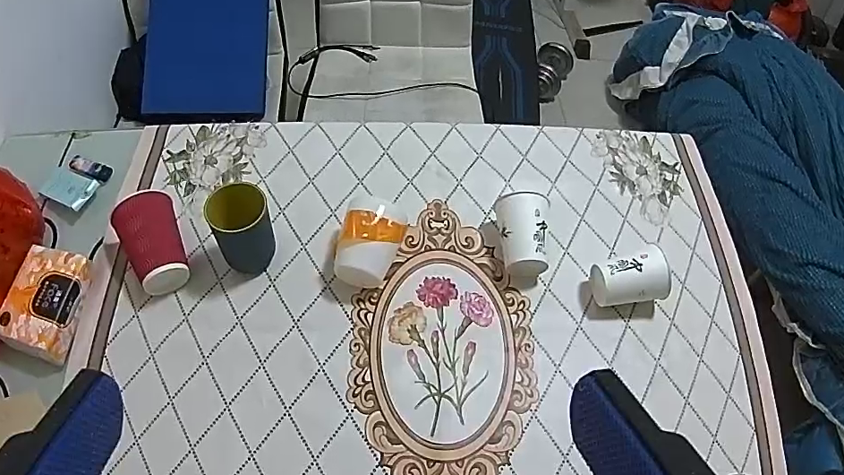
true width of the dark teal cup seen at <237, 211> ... 6.5 cm
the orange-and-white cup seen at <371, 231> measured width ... 7.0 cm
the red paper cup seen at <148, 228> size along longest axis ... 13.2 cm
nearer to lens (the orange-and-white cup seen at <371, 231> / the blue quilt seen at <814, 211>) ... the orange-and-white cup
